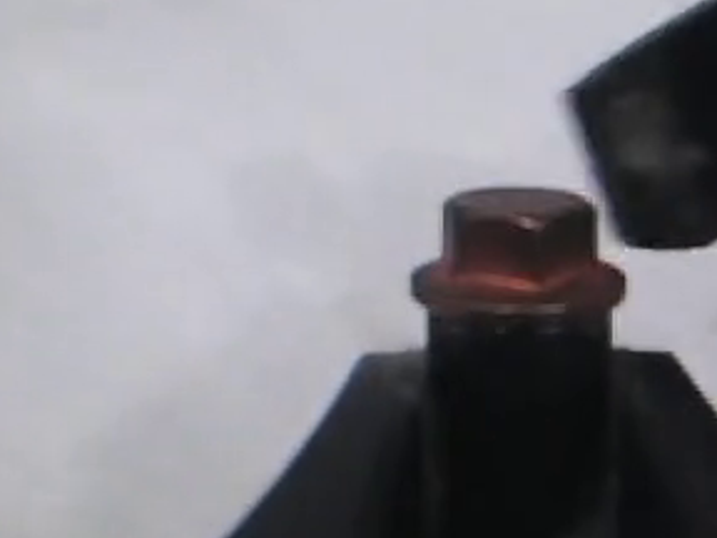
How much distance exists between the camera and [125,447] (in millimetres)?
366

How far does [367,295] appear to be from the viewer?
43.2cm

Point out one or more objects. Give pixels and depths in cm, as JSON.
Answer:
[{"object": "black sleeve", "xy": [521, 511], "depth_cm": 10.7}]

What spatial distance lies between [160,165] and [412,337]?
0.366ft

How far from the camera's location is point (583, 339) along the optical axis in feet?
0.341

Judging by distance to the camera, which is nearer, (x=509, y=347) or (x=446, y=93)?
(x=509, y=347)

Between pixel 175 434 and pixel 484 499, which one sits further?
pixel 175 434

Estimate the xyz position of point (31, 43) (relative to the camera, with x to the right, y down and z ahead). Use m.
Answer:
(-0.124, -0.087, 0.483)

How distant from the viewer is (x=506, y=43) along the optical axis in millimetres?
571

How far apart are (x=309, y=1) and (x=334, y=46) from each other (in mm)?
34

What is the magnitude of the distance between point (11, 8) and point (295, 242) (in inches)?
6.17

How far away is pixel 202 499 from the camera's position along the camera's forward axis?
0.360m

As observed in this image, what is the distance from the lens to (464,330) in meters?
0.105

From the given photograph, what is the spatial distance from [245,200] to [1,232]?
82 millimetres

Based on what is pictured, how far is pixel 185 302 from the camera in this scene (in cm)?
40.9

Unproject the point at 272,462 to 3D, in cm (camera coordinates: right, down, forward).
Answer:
(-2.4, 5.5, 37.4)

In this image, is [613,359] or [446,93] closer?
[613,359]

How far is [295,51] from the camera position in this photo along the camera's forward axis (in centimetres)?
52.4
